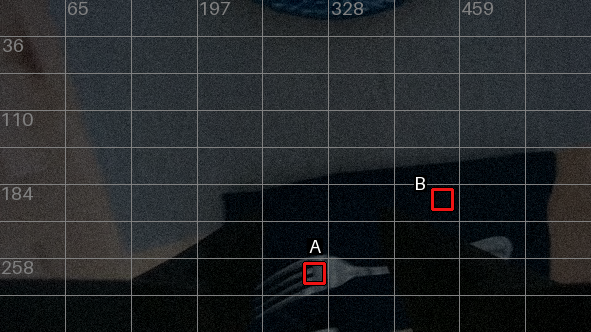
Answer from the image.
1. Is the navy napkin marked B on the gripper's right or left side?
Right
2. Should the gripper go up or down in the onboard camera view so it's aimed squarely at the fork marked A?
Down
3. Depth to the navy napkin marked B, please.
21.3cm
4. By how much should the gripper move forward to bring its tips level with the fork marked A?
7.8cm
